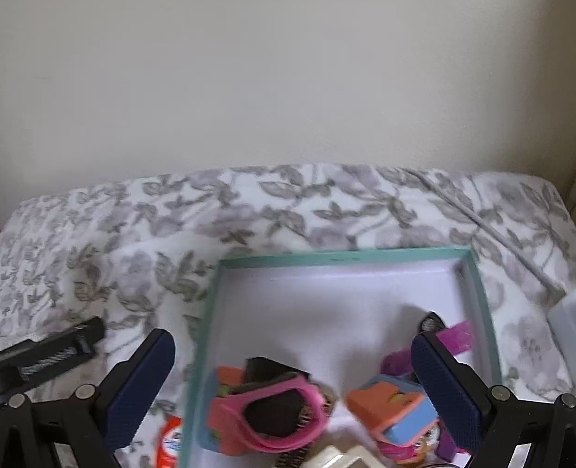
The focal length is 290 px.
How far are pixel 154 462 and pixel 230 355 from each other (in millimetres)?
125

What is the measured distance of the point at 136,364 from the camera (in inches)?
2.98

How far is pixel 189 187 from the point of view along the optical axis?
385 mm

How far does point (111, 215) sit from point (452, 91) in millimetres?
509

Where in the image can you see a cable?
(503, 241)

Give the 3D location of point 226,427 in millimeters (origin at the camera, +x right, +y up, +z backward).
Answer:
(-44, -135, -163)

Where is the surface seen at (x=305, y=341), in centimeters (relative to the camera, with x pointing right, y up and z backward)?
(1.4, -8.6, -21.6)

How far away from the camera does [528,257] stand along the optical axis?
21.8 cm

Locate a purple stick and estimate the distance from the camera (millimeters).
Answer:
(457,332), 133 millimeters

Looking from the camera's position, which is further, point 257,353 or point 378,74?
point 378,74

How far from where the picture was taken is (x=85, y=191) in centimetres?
47.1

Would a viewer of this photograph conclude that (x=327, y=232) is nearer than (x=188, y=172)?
Yes

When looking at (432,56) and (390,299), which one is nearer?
(390,299)

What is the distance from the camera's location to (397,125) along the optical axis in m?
0.32

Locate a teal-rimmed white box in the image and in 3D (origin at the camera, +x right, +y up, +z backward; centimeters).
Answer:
[478,293], at (15.5, -4.6, -19.0)

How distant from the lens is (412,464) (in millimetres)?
123

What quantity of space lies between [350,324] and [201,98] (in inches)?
12.93

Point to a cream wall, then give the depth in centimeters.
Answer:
[285,60], 29.0 centimeters

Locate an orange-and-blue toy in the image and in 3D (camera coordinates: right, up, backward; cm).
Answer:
(397, 408), at (5.7, -9.0, -12.0)

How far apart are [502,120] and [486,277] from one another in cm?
21.7

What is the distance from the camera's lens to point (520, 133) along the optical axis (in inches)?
10.74

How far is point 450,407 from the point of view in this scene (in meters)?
0.07
